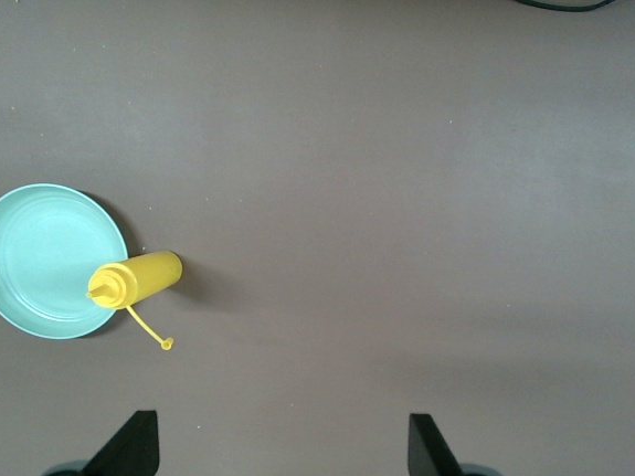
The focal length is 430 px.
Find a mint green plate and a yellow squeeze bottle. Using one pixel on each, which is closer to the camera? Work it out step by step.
Mint green plate: pixel (45, 236), depth ≈ 54.9 cm
Yellow squeeze bottle: pixel (119, 284), depth ≈ 39.9 cm
Depths: 39.9 < 54.9
Closer to the camera: yellow squeeze bottle
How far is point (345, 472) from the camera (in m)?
0.59
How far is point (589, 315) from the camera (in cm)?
54.4
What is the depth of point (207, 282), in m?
0.55
